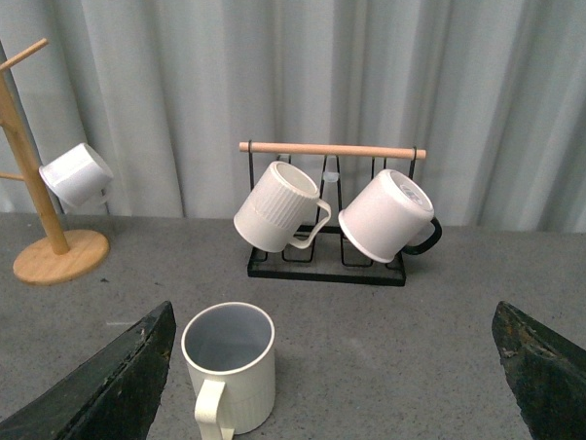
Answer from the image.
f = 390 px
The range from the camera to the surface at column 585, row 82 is 55.0 centimetres.
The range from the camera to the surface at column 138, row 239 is 64.8 centimetres.
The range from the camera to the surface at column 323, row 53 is 55.8 centimetres.
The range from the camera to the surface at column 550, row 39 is 55.7 centimetres.
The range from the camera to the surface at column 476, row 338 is 45.8 centimetres.
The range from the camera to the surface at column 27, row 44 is 55.1 centimetres.
